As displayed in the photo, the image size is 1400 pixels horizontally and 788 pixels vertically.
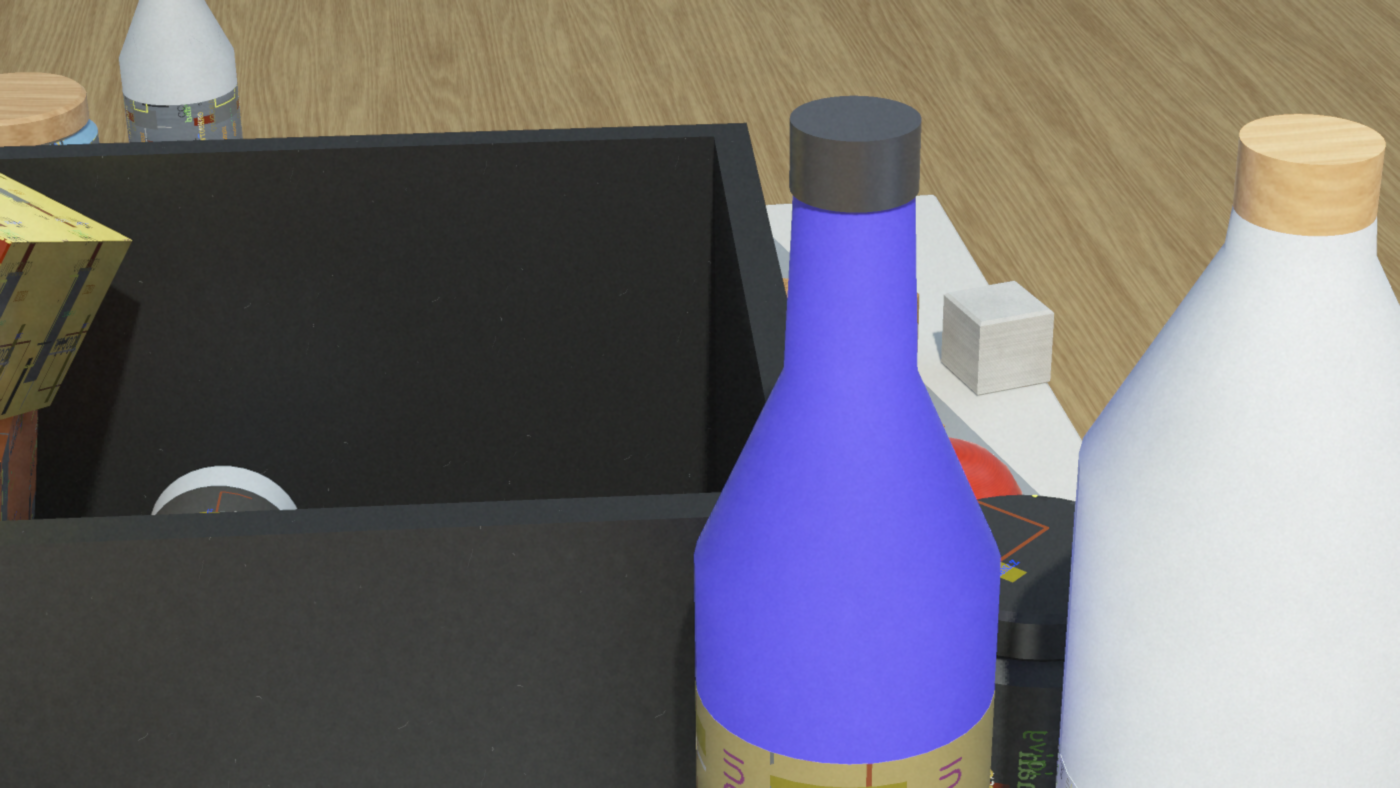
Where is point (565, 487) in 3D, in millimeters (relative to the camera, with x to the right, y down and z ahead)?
(-53, 37, 980)

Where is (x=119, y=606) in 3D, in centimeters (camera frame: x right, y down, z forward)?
(-15.6, 5.7, 66.1)

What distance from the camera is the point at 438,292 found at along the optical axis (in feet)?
3.079

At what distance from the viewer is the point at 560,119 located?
355.7cm

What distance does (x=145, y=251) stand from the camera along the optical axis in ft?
3.029

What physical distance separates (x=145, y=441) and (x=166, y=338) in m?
0.046

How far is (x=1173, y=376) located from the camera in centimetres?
53.1

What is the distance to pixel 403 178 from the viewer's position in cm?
91.7

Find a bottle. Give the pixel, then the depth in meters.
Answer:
(848, 511), 0.576 meters

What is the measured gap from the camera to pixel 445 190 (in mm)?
920

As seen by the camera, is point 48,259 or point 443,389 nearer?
point 48,259

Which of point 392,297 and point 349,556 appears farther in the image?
point 392,297

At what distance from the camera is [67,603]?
66.0cm

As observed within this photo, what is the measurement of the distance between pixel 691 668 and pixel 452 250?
0.971 feet

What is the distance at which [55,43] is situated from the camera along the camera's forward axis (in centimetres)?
388.8

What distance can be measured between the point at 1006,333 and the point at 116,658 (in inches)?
20.68

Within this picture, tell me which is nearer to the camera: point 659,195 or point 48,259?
point 48,259

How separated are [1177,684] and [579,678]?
0.200 metres
